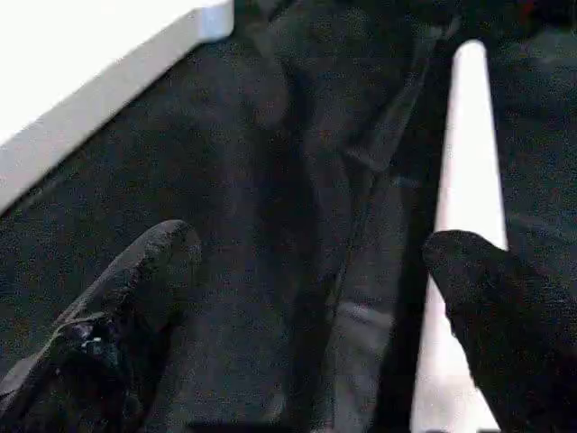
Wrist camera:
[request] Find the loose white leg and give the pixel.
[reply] (x=468, y=179)
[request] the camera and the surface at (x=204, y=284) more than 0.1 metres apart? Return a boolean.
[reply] True
